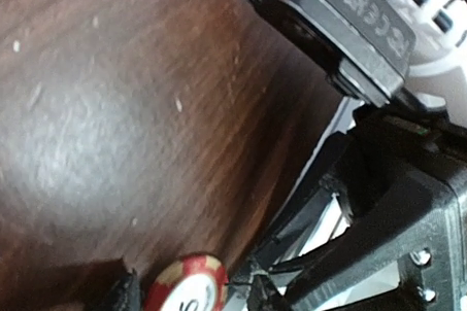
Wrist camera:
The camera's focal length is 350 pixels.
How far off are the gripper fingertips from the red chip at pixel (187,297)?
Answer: 17 mm.
